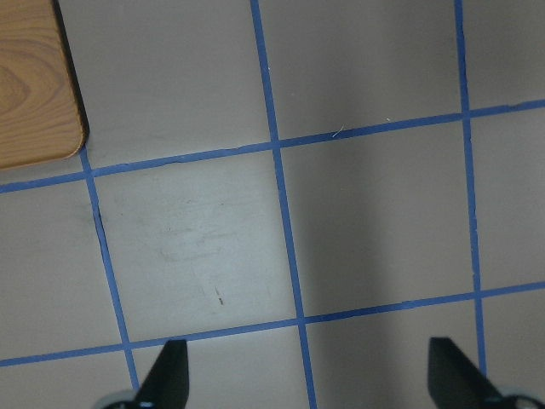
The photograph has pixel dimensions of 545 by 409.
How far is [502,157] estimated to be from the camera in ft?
1.638

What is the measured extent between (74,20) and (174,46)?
12.3 centimetres

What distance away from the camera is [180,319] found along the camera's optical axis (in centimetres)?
53.2

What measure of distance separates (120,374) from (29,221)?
0.240 m

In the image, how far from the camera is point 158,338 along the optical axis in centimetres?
53.6

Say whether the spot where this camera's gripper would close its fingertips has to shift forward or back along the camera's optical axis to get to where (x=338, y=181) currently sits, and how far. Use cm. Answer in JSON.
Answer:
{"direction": "forward", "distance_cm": 34.2}

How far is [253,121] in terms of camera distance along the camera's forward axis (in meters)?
0.490

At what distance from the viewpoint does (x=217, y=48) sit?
476 millimetres

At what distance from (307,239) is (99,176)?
278mm

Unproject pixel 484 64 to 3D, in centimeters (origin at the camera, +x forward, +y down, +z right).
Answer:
(48.1, -17.1, 25.4)

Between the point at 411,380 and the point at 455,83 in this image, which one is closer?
the point at 455,83

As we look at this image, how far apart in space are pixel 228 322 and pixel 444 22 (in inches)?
18.40

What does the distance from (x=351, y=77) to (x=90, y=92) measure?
0.320 m

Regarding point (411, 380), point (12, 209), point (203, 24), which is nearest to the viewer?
point (203, 24)

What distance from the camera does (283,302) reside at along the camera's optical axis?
52.9 centimetres

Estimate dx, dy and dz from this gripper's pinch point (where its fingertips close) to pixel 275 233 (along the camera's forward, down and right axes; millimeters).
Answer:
(353, -20, -13)

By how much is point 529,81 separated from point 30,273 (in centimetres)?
68.4

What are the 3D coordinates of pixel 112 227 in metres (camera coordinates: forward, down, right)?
(0.511, 0.031, -0.212)

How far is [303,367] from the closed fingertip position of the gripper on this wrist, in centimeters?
42.0

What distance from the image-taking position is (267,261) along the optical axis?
1.705 feet

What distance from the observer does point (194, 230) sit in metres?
0.512

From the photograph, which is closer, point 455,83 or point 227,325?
point 455,83

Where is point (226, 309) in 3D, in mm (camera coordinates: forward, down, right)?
(530, 143, -66)

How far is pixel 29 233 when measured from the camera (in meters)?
0.511

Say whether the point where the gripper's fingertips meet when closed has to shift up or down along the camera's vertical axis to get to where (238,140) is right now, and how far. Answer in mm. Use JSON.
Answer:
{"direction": "up", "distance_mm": 138}

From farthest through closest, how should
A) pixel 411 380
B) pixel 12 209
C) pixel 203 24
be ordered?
pixel 411 380 → pixel 12 209 → pixel 203 24
